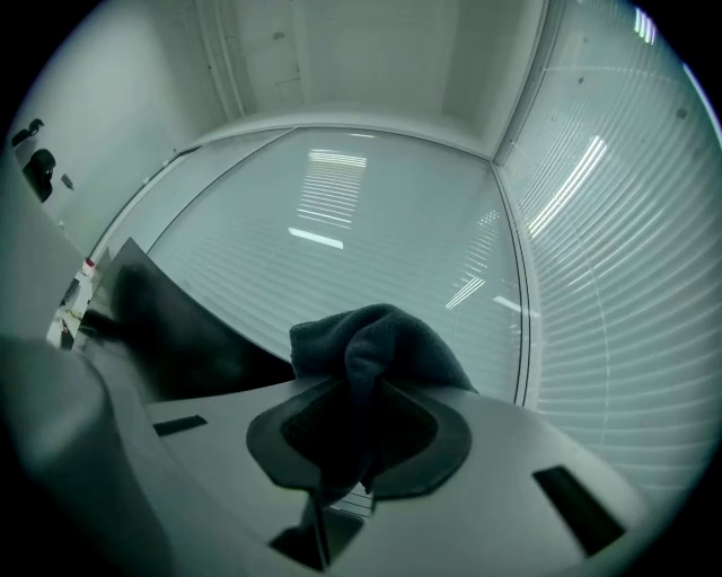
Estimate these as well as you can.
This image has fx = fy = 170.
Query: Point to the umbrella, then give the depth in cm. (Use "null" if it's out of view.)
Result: null
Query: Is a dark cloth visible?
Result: yes
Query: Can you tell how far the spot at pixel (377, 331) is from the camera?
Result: 9.1 centimeters
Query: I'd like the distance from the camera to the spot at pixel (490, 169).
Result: 65.9 centimeters
